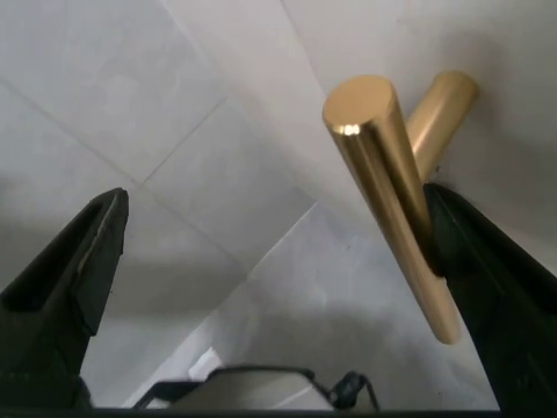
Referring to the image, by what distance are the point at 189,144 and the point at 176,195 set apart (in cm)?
10.2

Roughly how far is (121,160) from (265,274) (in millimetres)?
437

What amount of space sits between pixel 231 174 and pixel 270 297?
1.013 ft

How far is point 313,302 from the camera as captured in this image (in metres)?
0.811

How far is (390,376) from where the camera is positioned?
0.688 m

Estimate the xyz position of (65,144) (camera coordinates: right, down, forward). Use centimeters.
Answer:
(-31.1, -9.4, 53.0)

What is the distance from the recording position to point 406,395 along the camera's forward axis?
2.184 ft

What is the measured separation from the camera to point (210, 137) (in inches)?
25.53

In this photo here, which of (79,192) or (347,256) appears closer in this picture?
(79,192)

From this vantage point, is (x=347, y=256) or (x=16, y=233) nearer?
(x=16, y=233)

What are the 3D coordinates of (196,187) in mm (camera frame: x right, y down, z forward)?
(-152, -40, 694)

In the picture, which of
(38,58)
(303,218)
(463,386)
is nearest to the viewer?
(38,58)

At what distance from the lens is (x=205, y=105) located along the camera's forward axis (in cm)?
61.1

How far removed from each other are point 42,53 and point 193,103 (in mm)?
218

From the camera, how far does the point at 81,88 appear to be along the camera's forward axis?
19.72 inches

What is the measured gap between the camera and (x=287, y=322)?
817 millimetres

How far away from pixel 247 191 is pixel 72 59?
387mm

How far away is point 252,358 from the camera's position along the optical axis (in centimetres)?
82.6

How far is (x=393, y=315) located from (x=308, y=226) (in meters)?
0.265

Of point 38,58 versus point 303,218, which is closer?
point 38,58

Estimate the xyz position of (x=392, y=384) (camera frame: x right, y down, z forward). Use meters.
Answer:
(0.197, 0.306, 0.681)

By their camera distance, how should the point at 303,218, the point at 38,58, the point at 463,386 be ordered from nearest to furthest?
the point at 38,58 → the point at 463,386 → the point at 303,218

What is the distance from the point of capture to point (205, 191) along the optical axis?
71.0 centimetres
